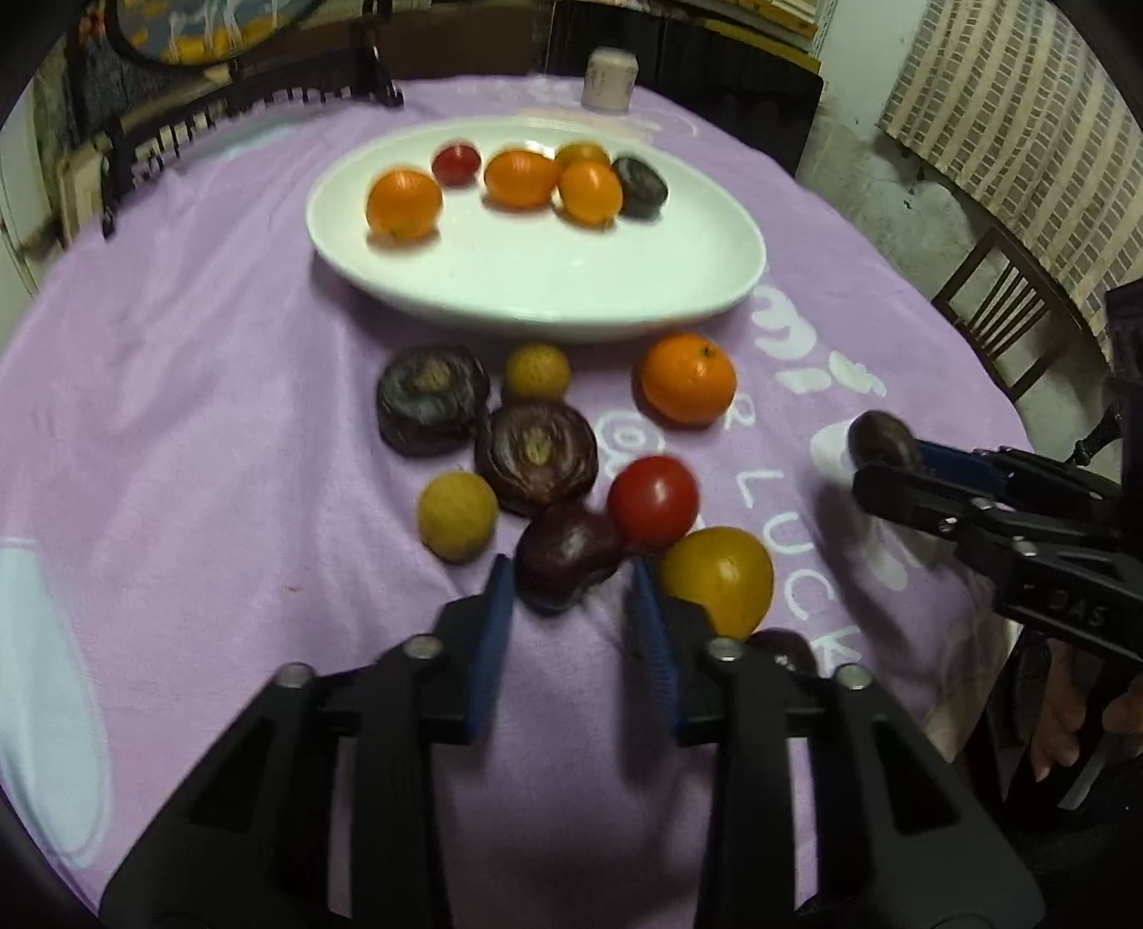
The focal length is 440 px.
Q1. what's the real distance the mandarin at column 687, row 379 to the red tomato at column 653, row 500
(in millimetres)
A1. The mandarin at column 687, row 379 and the red tomato at column 653, row 500 sit about 54 millimetres from each other.

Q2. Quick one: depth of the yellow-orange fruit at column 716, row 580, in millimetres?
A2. The estimated depth of the yellow-orange fruit at column 716, row 580 from the camera is 107 millimetres.

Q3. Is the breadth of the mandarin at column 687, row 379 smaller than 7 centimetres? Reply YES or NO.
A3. YES.

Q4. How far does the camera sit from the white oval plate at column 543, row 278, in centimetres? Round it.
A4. In camera coordinates, the white oval plate at column 543, row 278 has a depth of 20 centimetres.

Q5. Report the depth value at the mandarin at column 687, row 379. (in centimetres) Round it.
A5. The distance between the lens and the mandarin at column 687, row 379 is 16 centimetres.

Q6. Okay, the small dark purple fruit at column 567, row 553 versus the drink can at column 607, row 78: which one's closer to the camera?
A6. In the depth comparison of the small dark purple fruit at column 567, row 553 and the drink can at column 607, row 78, the closer one is the small dark purple fruit.

